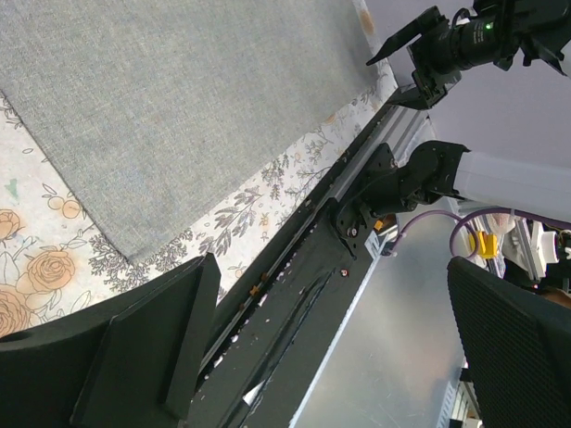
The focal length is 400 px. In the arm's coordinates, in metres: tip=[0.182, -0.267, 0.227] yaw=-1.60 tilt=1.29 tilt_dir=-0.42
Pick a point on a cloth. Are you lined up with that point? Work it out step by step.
Cloth: at (165, 81)
Going straight down, the gripper lands at: (84, 277)
Offset right in the image ≈ 0.040 m
Offset up in the image ≈ 0.169 m
Image right, in the arm's axes = (cos(yaw), sin(yaw)) = (cos(-1.60), sin(-1.60)) = (-0.029, -1.000)
Image up, in the arm's axes = (-sin(yaw), cos(yaw)) = (1.000, -0.029)
Move = offset right × image right + offset up × image up = 0.040 × (-0.029, -1.000) + 0.169 × (1.000, -0.029) = (0.168, -0.045) m
New position = tip + move = (0.182, -0.267) + (0.168, -0.045) = (0.350, -0.312) m
Distance to move = √(0.168² + (-0.045)²) = 0.174 m
Lined up (within 0.02 m)? 0.174 ≥ 0.02, so no
